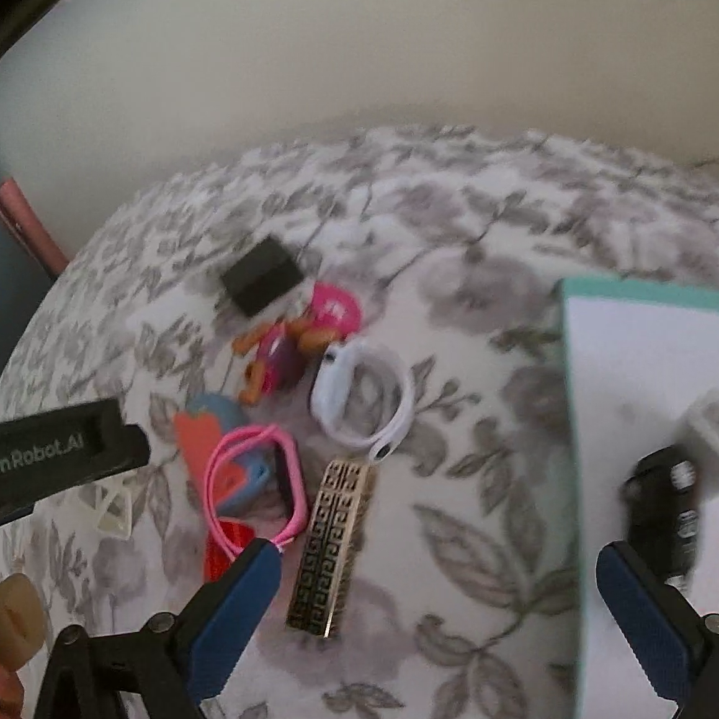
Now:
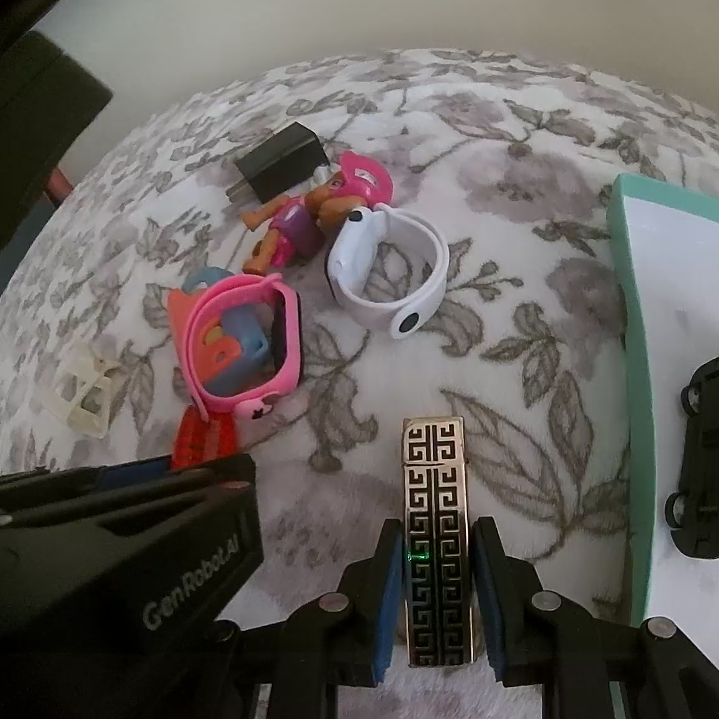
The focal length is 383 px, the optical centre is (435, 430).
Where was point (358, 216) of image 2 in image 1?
[332, 358]
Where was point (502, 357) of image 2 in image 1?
[463, 473]
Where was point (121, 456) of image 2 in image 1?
[149, 558]
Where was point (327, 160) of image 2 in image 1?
[301, 275]
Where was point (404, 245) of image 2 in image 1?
[376, 370]
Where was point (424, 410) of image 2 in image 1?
[401, 524]
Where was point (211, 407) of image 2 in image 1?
[228, 529]
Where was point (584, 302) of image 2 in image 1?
[534, 411]
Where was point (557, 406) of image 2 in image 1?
[512, 511]
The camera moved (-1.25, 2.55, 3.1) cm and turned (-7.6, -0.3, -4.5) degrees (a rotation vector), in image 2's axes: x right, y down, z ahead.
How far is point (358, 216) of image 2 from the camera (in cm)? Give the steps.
Match in image 1: (332, 358)
Lens distortion: too large to triangulate
Estimated depth: about 13.3 cm
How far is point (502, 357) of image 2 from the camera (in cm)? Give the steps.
Match in image 1: (463, 473)
Lens distortion: small
Without the rotation = (463, 473) rotated by (7.6, 0.3, 4.5) degrees = (463, 424)
Shift in y = 424 - 357 = 67 px
Pixels from centre = 424 - 430 = -6 px
Depth = (focal length * move down - pixels from centre * move ahead) / shift = (383 * 2.55 - (-6) * 3.1) / 67 = (976.65 - (-18.6)) / 67 = 995.25 / 67 = 14.9 cm
